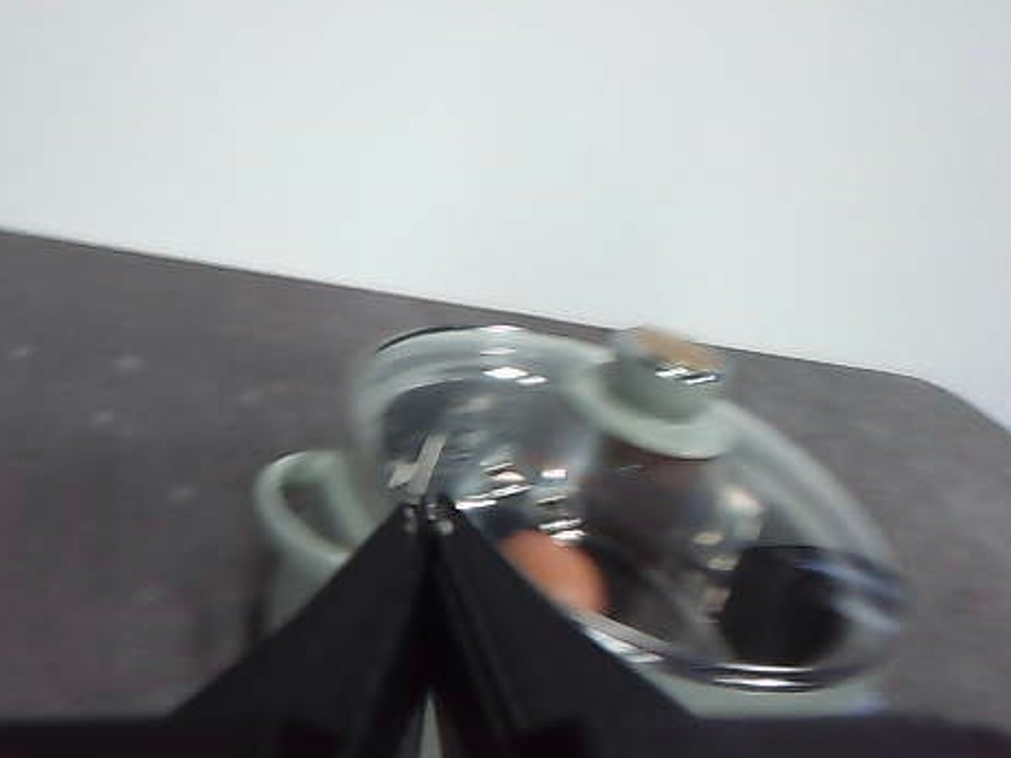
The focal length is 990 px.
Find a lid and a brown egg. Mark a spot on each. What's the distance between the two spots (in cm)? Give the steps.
Lid: pixel (688, 534), depth ≈ 47.7 cm
Brown egg: pixel (564, 571), depth ≈ 41.7 cm
Difference across the image ≈ 6.8 cm
Depth difference = 47.7 - 41.7 = 6.0 cm
Total distance = √(difference across the image² + depth difference²) = √(6.8² + 6.0²) = 9.1 cm
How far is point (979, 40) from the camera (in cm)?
96.0
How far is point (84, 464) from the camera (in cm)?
54.2
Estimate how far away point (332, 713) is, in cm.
7.8
